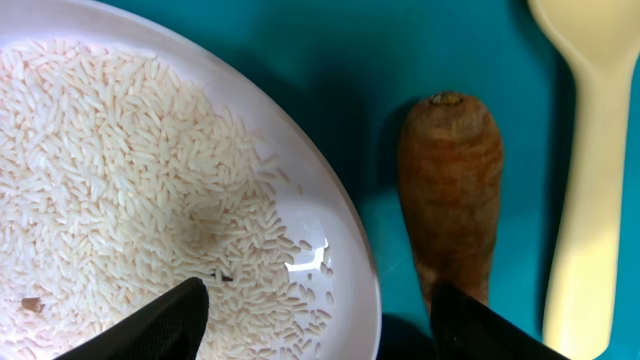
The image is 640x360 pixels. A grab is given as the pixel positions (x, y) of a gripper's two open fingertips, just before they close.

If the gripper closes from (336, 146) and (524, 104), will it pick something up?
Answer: Yes

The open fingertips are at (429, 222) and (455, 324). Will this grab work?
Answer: No

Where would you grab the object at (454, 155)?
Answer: [[359, 211], [515, 178]]

